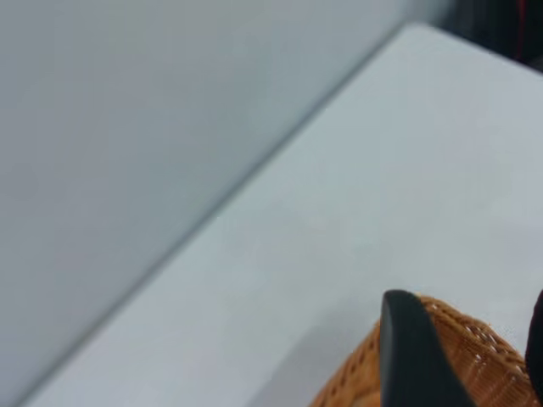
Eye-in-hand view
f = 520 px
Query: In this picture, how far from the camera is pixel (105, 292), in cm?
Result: 57.7 centimeters
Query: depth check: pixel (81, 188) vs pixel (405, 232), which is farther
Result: pixel (405, 232)
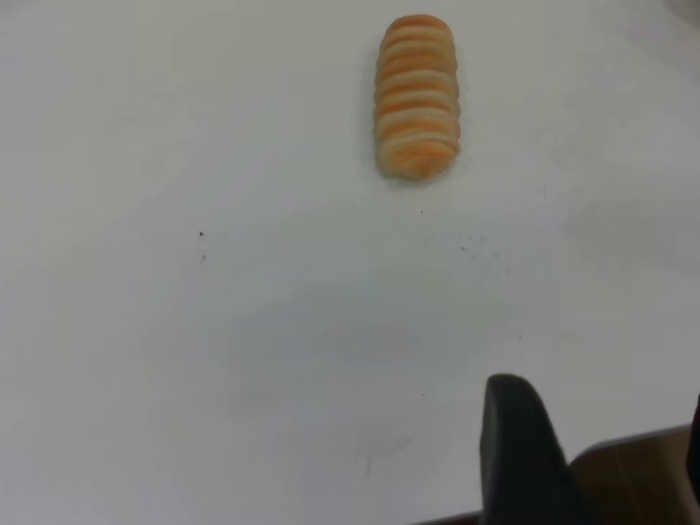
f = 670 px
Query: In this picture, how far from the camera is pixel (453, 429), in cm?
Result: 42.6 centimeters
